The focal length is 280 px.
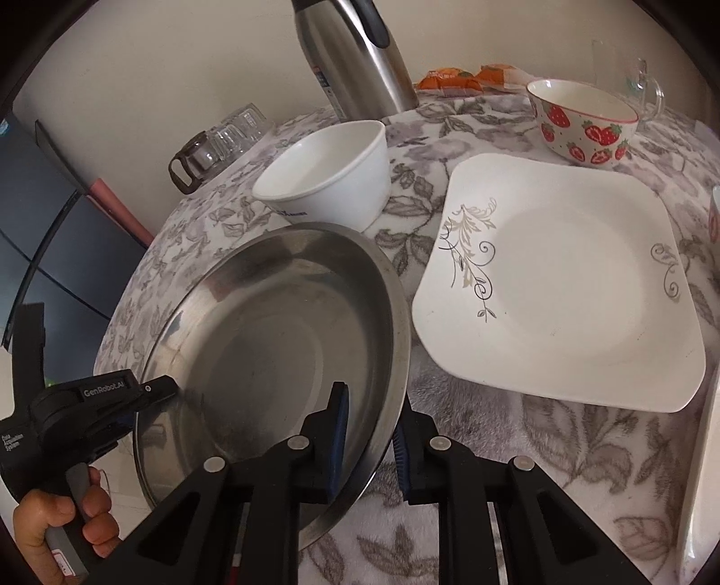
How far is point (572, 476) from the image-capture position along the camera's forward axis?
0.085 metres

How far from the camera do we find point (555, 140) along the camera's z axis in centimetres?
16.1

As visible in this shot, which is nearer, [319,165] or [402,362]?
[402,362]

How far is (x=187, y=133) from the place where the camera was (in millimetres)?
580

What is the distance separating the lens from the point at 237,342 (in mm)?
195

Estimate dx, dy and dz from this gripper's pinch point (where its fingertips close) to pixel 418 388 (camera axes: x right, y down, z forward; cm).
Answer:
(2.7, 0.0, 0.9)

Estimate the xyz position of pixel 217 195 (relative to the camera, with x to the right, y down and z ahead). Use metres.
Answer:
(-0.269, -0.222, 0.418)

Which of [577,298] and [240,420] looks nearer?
[577,298]

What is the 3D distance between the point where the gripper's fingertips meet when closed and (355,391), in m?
0.012

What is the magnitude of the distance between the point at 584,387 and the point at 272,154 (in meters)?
0.522

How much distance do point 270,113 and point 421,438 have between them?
74.4cm

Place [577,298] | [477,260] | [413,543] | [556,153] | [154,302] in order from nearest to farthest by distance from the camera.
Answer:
[413,543] → [577,298] → [477,260] → [556,153] → [154,302]

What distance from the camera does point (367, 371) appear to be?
0.467ft

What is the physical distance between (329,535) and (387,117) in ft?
1.408

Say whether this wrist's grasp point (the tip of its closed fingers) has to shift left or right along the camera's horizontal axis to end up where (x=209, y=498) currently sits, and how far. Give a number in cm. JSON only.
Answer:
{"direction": "left", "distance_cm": 3.9}

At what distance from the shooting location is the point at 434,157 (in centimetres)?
22.9

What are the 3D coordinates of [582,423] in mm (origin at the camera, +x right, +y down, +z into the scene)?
(105, 51, 95)

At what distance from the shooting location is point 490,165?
0.527 ft

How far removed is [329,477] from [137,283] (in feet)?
1.901

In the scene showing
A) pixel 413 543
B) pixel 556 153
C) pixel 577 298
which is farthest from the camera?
pixel 556 153

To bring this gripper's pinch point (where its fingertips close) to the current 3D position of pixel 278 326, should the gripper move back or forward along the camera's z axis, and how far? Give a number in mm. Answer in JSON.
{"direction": "forward", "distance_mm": 56}

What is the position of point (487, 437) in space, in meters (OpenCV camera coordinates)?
(0.058, 0.056, 0.113)

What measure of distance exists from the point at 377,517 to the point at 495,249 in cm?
16.5

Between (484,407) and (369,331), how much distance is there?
0.241ft

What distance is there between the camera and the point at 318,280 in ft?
0.609

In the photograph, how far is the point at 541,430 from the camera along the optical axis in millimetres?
103

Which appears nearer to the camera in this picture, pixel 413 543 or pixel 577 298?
pixel 413 543
